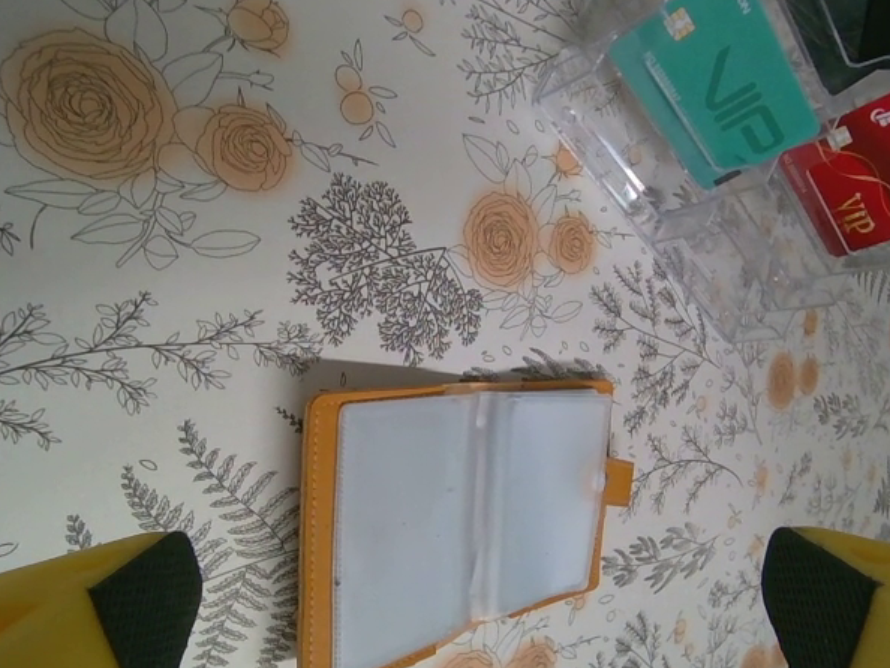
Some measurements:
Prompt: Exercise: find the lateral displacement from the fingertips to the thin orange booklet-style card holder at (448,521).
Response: That's 1.0 centimeters left.

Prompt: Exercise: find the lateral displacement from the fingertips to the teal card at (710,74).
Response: That's 9.8 centimeters right.

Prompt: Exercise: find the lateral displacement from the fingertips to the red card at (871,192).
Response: That's 19.7 centimeters right.

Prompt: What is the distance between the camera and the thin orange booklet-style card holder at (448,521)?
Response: It's about 22.5 centimeters away.

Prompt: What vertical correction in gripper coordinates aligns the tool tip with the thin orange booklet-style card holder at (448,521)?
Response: Shift 8.8 centimeters down.

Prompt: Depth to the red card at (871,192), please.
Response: I'd estimate 28.6 centimeters.

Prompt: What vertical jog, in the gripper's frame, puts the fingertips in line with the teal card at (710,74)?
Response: Go 6.8 centimeters up.

